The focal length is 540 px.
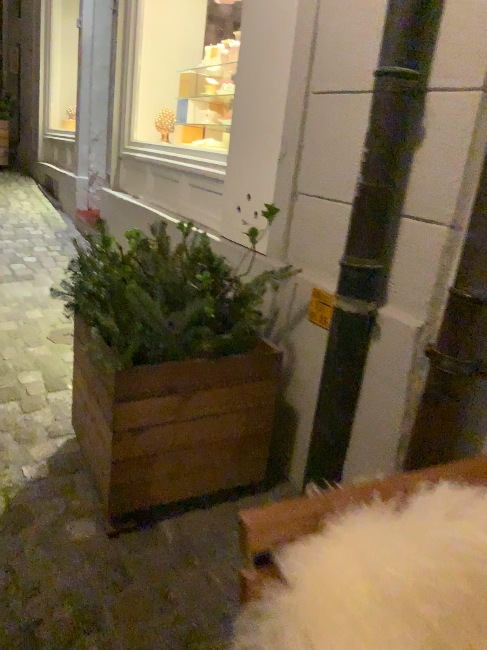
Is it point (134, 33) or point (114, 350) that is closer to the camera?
point (114, 350)

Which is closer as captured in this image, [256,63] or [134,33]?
[256,63]

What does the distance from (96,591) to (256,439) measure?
62cm

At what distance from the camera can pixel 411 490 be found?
0.66 metres

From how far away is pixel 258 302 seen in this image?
5.93 feet

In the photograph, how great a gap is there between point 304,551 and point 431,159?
3.57 feet

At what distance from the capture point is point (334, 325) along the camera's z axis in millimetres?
1509

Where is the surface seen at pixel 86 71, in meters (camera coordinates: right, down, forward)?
(-1.24, -1.95, 4.28)

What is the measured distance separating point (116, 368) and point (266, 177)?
3.29 ft

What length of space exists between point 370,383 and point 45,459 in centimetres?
112

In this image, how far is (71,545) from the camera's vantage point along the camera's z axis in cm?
155

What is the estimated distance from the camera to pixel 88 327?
1.44m

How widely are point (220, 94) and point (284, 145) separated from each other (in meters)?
1.69

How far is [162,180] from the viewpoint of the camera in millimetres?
3053

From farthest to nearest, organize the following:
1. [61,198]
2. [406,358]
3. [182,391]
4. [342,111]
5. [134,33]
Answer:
[61,198] > [134,33] > [342,111] > [182,391] > [406,358]

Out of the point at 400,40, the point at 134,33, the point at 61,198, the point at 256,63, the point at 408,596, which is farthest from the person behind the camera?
the point at 61,198

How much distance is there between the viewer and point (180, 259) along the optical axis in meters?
1.71

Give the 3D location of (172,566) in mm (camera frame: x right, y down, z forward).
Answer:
(-197, 696, 1518)

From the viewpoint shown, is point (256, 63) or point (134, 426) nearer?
point (134, 426)

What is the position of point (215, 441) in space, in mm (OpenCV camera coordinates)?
(-83, 379, 1658)

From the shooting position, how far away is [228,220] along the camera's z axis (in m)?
2.31

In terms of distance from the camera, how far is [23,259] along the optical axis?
3.61 metres

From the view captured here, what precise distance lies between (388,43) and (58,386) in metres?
1.72
